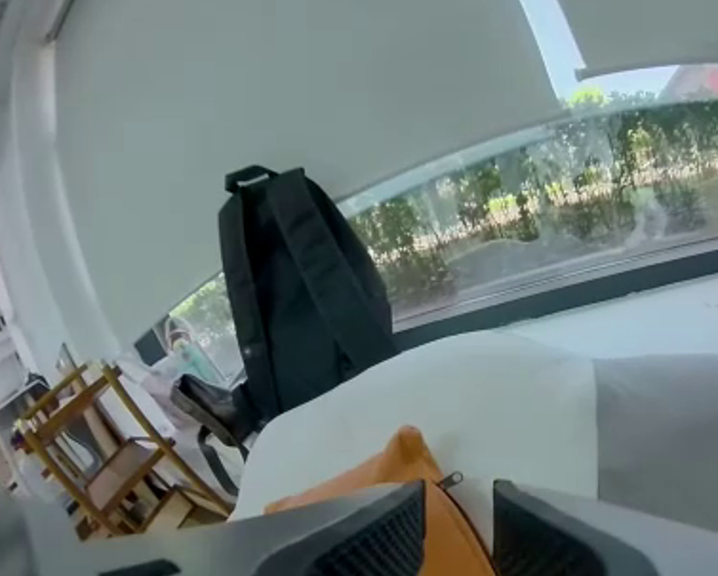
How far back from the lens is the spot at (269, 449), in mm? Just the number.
338
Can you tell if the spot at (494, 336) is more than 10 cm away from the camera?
yes
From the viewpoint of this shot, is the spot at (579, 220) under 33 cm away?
no
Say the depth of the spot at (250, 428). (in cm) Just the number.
59.3
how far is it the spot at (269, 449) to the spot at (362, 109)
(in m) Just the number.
0.547
